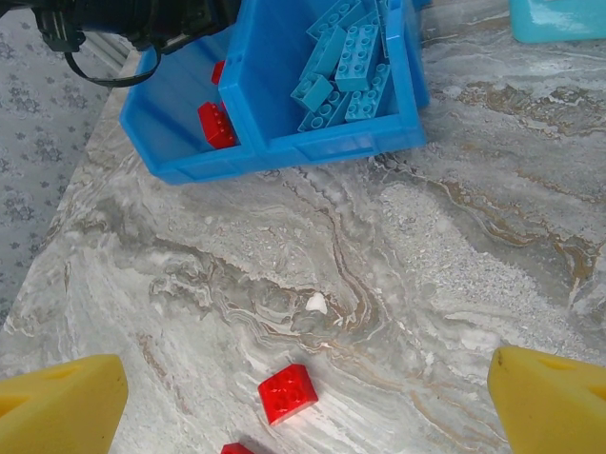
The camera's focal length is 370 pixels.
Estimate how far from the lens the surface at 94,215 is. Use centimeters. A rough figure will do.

56 cm

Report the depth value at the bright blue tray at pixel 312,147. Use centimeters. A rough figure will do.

34 cm

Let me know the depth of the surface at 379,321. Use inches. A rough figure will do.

12 in

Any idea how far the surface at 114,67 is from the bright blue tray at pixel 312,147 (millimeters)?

613 mm

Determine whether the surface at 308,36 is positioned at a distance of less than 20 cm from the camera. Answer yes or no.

no

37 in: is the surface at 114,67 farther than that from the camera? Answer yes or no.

no

